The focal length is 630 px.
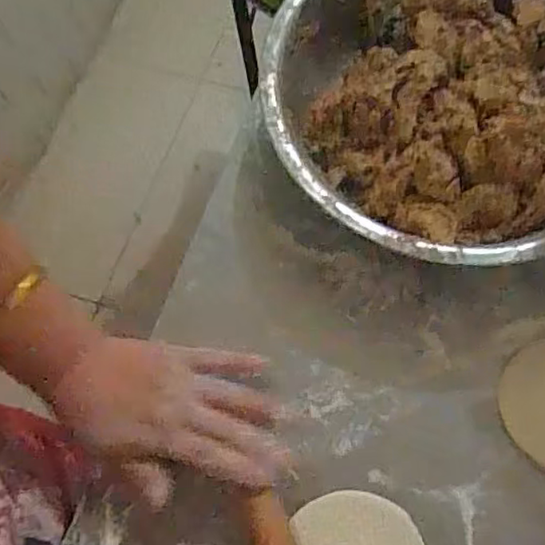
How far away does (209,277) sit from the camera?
513 mm

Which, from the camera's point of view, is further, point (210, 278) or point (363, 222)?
point (210, 278)

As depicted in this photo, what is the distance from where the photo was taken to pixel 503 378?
0.46 metres

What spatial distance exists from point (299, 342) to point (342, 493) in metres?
0.12

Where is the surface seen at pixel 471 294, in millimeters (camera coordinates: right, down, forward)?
(155, 17, 478)

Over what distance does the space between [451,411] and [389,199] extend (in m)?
0.17

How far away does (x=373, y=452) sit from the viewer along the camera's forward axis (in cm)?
44.5

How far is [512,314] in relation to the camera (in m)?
0.47

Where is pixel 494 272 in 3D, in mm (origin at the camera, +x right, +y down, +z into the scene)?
(173, 0, 479)

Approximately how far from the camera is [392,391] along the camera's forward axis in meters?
0.46

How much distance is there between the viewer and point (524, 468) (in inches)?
17.12

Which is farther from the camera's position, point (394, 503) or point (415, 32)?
point (415, 32)

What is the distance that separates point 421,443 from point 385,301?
11.1cm

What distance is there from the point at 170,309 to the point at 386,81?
0.24 metres

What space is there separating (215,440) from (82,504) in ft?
0.37

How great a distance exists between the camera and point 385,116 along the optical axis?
48.0cm

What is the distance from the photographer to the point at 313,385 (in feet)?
1.54

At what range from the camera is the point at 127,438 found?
1.372ft

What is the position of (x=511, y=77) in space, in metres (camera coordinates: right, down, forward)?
(0.185, -0.151, 0.477)

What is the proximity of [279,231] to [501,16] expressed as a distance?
0.819ft
